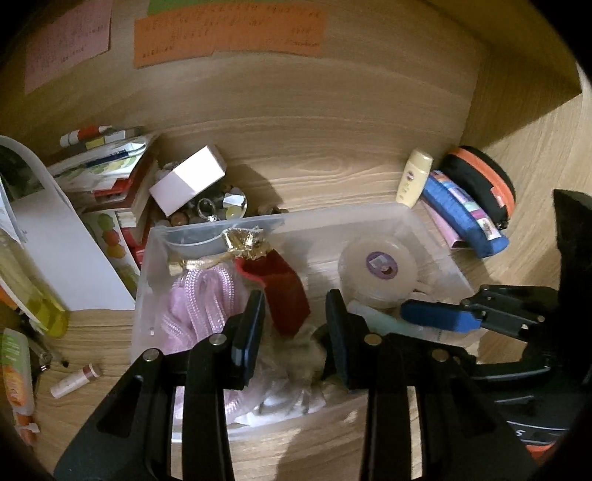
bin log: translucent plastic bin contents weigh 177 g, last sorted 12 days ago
How far do you reckon the white box at column 189, row 180 is from the point at column 385, row 322? Measure in mm.
About 198 mm

Looking at this photo, what's the depth of the yellow bottle at column 414, row 178? Measure in mm.
About 308 mm

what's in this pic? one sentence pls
A black gripper is over a translucent plastic bin holding a red pouch, a lilac cord-like bundle and a roll of tape, with books, pouches and small items around it.

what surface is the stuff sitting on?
It's on a light wood-grain surface with matching wood panels behind it.

camera to the point at column 385, row 322 distance pls
Measure in mm.
About 139 mm

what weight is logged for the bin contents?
177 g

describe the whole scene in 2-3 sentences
A clear plastic bin of odds and ends sits on a wooden surface, with black gripper fingers reaching over it. Books and papers are stacked on the left with a small white box beside them, and a cream bottle and a couple of pouches are at the back right. Pink and orange paper notes are stuck to the wooden panel behind.

